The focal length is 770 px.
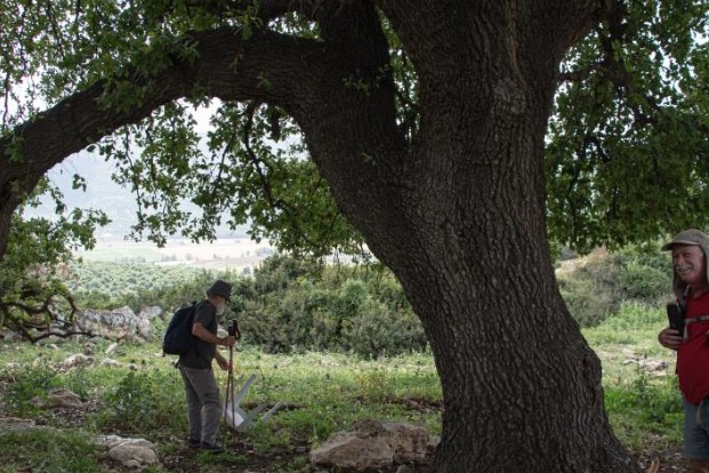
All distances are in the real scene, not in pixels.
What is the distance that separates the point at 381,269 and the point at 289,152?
6.42 feet

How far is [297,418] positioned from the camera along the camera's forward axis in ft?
30.2

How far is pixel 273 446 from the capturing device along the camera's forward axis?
8058mm

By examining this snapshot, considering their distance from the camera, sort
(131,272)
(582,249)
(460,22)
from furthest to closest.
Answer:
(131,272), (582,249), (460,22)

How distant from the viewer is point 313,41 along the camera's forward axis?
6074mm

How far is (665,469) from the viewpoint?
7006mm

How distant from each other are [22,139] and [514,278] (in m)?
3.82

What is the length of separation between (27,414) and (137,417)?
1.59 m

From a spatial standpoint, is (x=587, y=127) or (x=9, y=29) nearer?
(x=587, y=127)

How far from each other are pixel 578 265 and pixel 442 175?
2496 centimetres

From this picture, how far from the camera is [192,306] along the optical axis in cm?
848

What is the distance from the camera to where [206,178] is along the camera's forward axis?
9.41 metres

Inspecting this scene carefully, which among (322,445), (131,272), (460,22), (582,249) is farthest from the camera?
(131,272)

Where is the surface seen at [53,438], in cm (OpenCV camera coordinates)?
(-286, 192, 744)

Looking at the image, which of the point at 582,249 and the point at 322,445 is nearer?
the point at 322,445

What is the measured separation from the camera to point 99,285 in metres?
38.8

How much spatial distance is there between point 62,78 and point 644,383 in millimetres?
8814

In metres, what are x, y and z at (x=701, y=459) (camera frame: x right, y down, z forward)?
(2.22, 1.43, 4.74)

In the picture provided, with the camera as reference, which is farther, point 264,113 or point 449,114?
point 264,113

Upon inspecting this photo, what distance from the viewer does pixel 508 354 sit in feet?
17.5

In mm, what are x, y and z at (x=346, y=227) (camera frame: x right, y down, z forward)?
(-98, -109, 10018)

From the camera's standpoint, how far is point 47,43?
9074 millimetres

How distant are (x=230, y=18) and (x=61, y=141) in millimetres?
1816
